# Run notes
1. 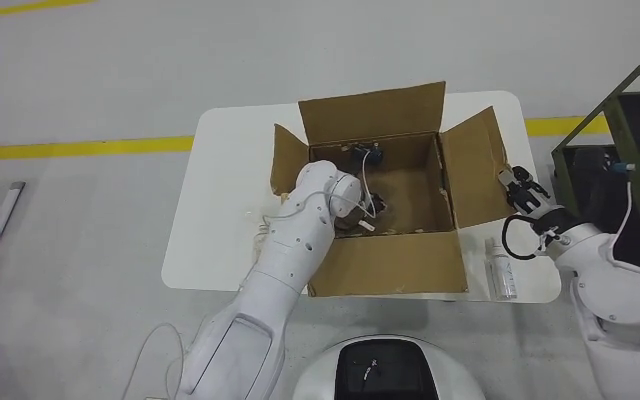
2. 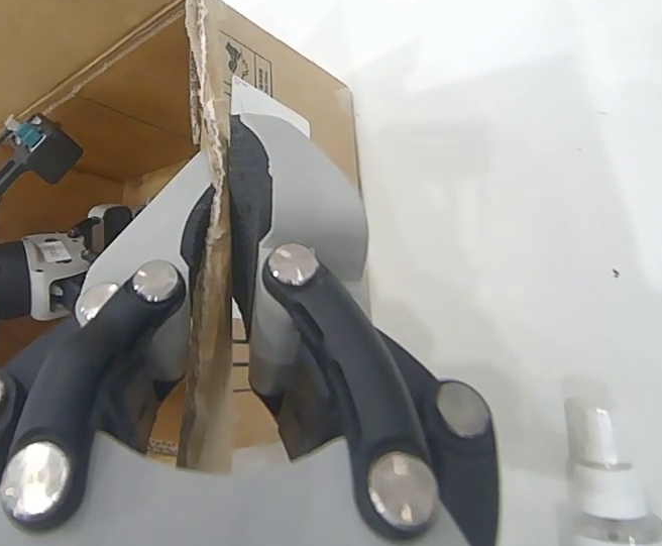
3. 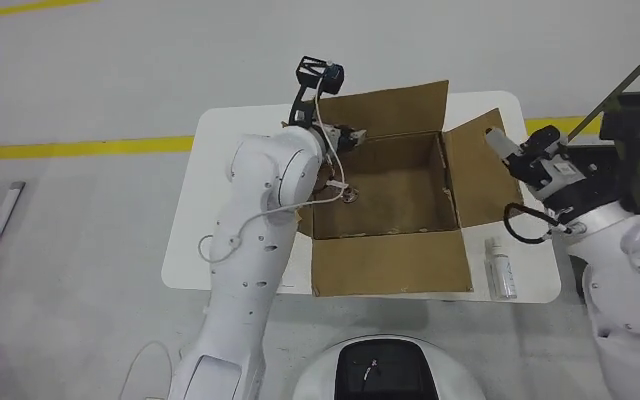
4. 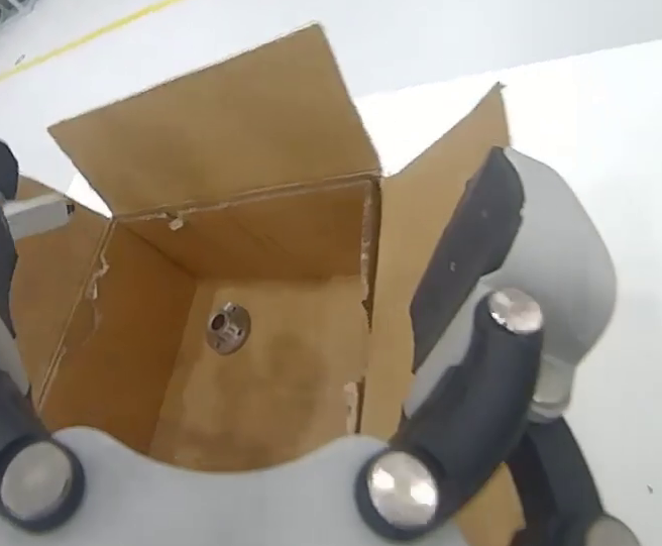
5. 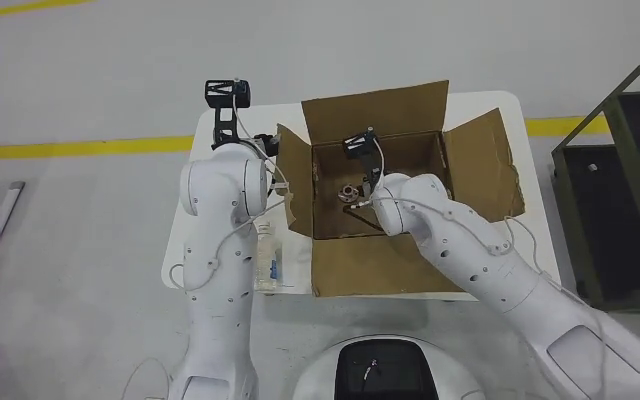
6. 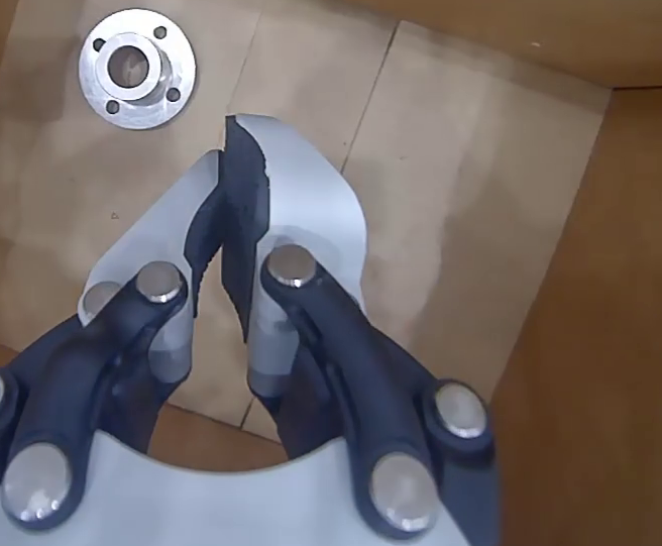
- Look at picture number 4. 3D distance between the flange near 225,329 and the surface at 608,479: 351 millimeters.
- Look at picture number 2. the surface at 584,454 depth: 274 millimeters.
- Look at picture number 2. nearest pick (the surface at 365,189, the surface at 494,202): The surface at 494,202.
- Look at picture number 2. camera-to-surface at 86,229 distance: 384 millimeters.
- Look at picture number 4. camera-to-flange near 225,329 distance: 550 millimeters.
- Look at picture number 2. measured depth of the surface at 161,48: 262 millimeters.
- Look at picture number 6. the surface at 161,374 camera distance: 93 millimeters.
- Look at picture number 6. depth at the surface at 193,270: 98 millimeters.
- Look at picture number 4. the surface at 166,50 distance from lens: 2230 millimeters.
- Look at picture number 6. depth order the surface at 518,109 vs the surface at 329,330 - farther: The surface at 518,109.
